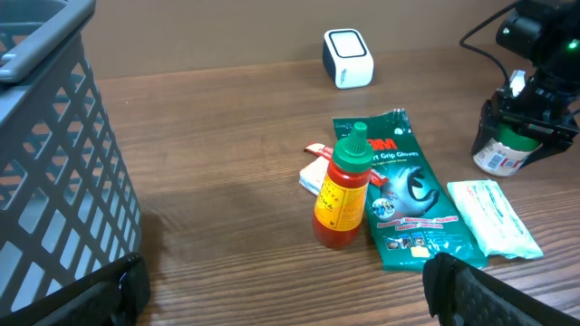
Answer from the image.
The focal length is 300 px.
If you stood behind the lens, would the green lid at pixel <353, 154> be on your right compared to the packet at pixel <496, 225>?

no

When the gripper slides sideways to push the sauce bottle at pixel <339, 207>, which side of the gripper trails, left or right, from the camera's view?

left

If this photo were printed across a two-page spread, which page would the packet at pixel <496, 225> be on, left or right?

right

